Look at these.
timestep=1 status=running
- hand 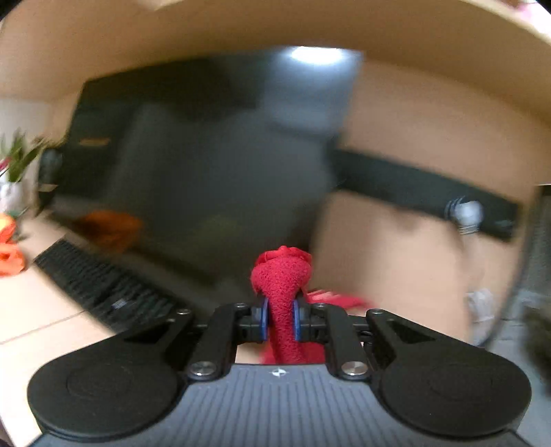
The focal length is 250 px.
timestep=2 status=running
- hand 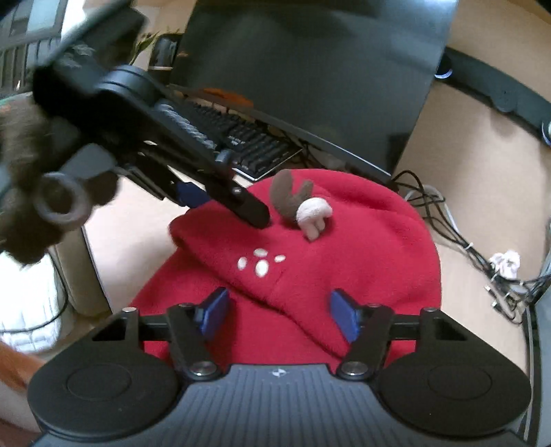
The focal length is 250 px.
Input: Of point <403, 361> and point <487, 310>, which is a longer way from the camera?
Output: point <487, 310>
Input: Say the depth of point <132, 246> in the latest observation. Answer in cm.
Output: 21.5
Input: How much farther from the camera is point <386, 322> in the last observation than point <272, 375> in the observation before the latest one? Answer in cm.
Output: 2.6
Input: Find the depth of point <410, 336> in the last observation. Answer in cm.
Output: 8.0
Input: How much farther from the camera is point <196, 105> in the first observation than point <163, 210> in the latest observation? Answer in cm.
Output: 7.4
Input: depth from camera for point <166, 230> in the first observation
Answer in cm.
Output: 36.0
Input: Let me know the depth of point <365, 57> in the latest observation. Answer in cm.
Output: 31.9
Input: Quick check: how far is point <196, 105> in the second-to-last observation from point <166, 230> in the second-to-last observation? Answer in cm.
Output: 19.3
